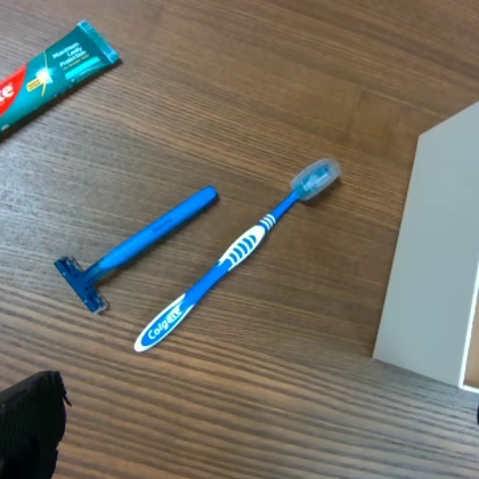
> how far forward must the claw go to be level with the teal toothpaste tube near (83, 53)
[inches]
9.5 inches or so.
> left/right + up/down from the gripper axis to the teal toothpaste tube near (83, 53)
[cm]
Move the gripper 12.8 centimetres left and 5.8 centimetres up.
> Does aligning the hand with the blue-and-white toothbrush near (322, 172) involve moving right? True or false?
True.
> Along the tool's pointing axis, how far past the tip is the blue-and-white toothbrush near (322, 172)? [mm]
228 millimetres along the approach axis.
